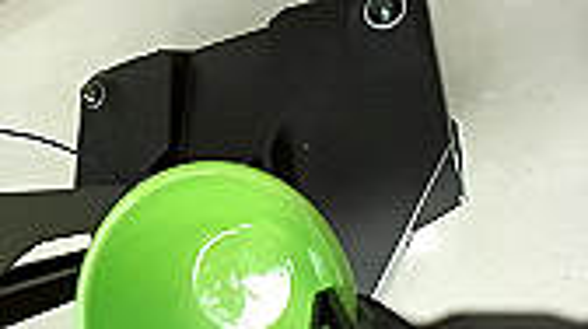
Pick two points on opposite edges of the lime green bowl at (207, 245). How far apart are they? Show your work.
Actual span ~ 11.4 cm
Endpoints: (92, 245), (337, 245)
Span in pixels = 337 - 92 = 245 px
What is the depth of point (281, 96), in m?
0.462
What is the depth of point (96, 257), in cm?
14.8
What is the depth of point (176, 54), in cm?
57.3
